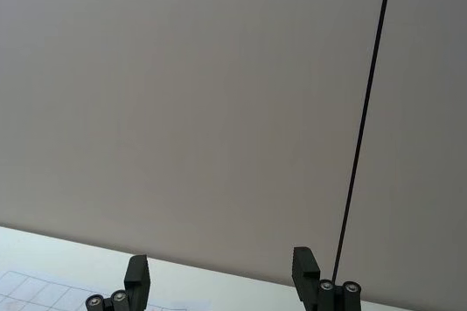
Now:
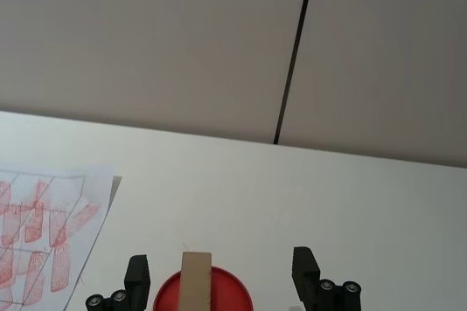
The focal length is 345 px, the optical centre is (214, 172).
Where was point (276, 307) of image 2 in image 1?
out of view
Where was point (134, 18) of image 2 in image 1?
[230, 197]
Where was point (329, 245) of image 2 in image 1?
out of view
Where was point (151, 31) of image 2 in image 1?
[241, 206]
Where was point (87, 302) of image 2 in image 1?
on the gripper
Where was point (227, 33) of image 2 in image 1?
[295, 210]
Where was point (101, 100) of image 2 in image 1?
[198, 250]
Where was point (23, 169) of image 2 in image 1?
hidden
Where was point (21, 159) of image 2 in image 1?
hidden
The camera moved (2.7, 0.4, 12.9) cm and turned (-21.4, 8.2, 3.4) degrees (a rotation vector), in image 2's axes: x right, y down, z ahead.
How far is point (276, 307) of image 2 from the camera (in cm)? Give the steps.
Match in image 1: out of view, so can't triangulate
Estimated depth: about 24.8 cm
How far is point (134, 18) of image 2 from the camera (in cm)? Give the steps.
Match in image 1: (230, 197)
Lens distortion: small
Without the rotation = (230, 197) rotated by (21.4, -8.2, -3.4) degrees = (177, 65)
Shift in y = 65 - 18 = 47 px
Pixels from centre = 65 - 172 = -107 px
Depth = (focal length * move down - pixels from centre * move ahead) / shift = (345 * 0.4 - (-107) * 12.9) / 47 = (138 - (-1380.3)) / 47 = 1518.3 / 47 = 32.3 cm
